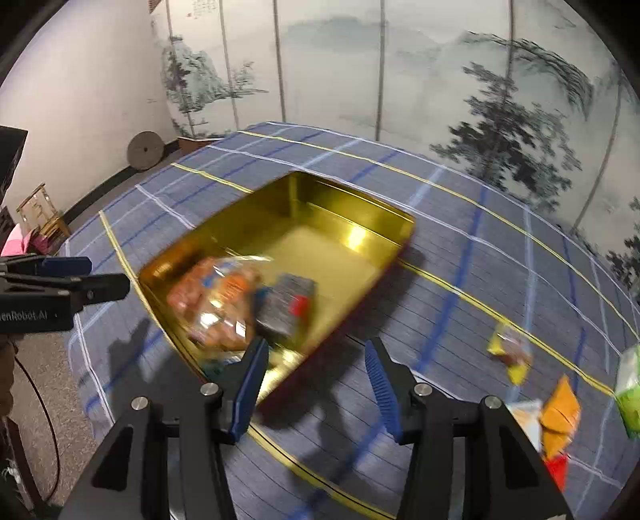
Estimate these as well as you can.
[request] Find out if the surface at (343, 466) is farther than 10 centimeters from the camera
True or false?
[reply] True
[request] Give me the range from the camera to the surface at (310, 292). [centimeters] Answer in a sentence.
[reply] In this image, the depth of the surface at (310, 292) is roughly 20.5 centimeters.
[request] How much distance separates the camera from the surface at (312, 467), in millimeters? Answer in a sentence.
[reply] The surface at (312, 467) is at a depth of 135 millimeters.
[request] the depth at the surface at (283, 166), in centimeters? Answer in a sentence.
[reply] In this image, the depth of the surface at (283, 166) is roughly 42.3 centimeters.
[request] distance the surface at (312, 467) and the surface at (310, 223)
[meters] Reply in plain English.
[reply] Straight-line distance, the surface at (312, 467) to the surface at (310, 223): 0.263 meters.
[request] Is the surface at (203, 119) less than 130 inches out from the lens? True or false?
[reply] True
